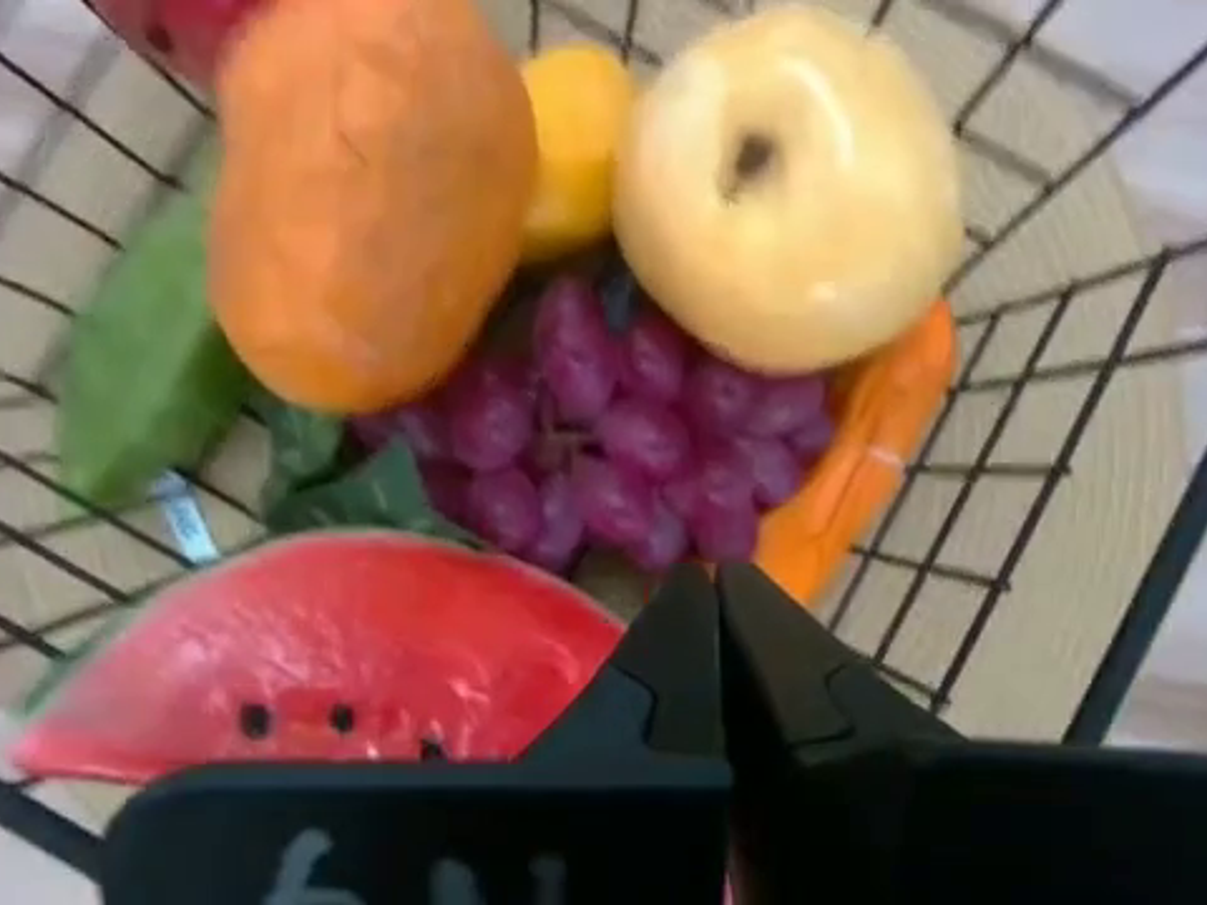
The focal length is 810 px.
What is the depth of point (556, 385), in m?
0.19
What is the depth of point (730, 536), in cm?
19.9
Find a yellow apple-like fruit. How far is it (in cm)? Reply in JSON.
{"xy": [785, 177], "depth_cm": 16.3}
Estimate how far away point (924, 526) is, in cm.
25.9
